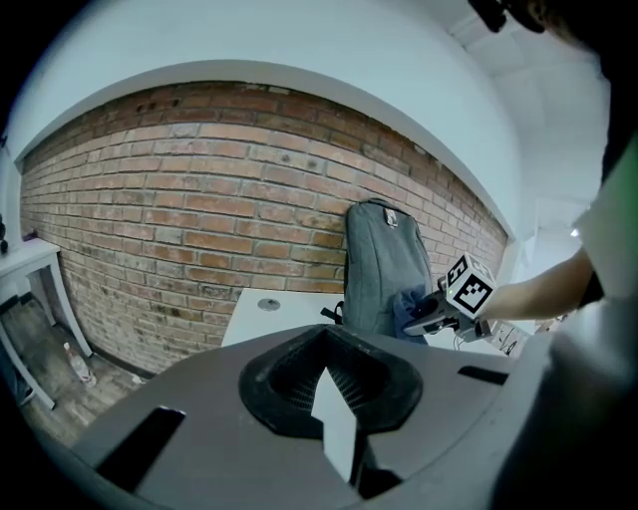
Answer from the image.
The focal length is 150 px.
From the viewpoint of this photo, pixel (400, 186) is 21.6 inches away.
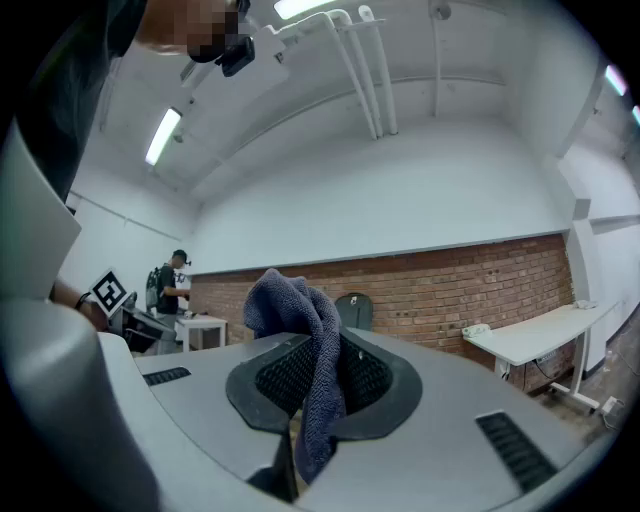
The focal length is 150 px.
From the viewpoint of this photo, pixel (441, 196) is 40.0 inches away.
